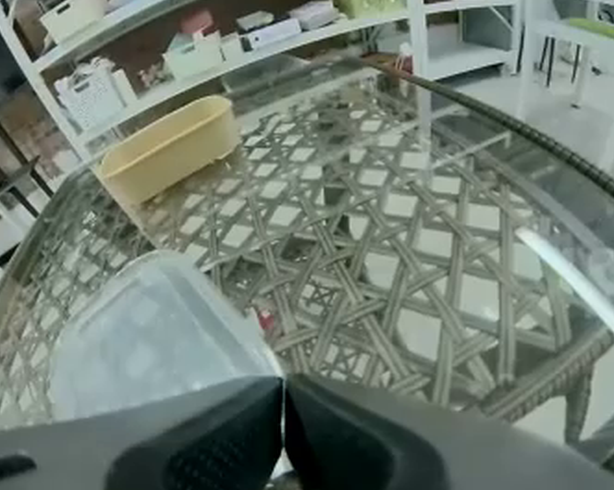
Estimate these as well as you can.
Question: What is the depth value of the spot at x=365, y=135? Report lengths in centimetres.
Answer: roughly 28.6 cm

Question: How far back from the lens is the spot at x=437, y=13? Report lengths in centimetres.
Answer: roughly 184.0 cm

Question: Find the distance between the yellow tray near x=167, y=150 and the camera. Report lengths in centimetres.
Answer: roughly 25.8 cm

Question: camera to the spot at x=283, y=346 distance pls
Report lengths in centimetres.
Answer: roughly 14.9 cm

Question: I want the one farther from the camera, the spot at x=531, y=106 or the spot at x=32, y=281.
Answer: the spot at x=531, y=106

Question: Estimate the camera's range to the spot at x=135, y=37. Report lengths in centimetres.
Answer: roughly 133.0 cm

